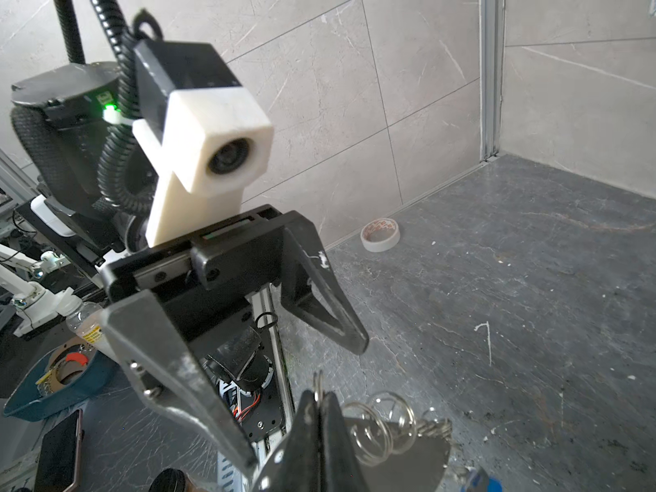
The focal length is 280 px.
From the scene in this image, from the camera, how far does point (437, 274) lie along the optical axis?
54.0cm

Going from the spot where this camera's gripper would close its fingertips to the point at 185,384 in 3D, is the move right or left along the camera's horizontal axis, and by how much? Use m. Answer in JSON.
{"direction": "left", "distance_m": 0.052}

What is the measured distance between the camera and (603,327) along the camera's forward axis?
0.382m

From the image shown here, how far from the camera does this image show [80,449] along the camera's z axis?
505mm

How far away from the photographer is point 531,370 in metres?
0.374

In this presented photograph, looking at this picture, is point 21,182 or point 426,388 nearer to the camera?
point 426,388

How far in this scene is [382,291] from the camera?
1.825 ft

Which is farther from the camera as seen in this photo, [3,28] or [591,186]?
[591,186]

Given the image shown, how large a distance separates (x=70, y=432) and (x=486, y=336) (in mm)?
790

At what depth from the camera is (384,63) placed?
2.057 ft

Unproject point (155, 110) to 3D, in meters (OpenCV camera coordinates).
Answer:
(-0.061, -0.045, 0.095)

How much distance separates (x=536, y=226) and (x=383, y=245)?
29.3cm

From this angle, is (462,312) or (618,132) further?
(618,132)

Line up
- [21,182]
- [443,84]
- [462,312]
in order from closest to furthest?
[462,312] < [21,182] < [443,84]

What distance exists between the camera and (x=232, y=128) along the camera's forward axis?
0.306 feet

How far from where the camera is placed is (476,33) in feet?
2.165

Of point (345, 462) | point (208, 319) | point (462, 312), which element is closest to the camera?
point (345, 462)

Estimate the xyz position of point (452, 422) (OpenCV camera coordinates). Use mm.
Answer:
(161, 214, 363)

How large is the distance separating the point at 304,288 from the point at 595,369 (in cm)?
40.2

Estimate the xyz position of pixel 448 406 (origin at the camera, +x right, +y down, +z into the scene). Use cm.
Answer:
(16.2, 20.3, 37.7)

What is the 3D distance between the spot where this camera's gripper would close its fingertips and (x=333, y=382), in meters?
0.396

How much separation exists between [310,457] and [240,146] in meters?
0.096

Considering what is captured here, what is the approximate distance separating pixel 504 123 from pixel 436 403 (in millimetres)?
701

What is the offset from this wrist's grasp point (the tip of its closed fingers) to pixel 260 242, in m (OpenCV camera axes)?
(-0.035, -0.053, 0.062)

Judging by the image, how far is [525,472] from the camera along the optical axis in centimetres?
30.9

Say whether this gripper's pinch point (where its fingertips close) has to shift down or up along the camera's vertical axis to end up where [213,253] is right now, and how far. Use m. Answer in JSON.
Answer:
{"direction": "up", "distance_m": 0.047}

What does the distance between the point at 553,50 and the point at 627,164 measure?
251 mm
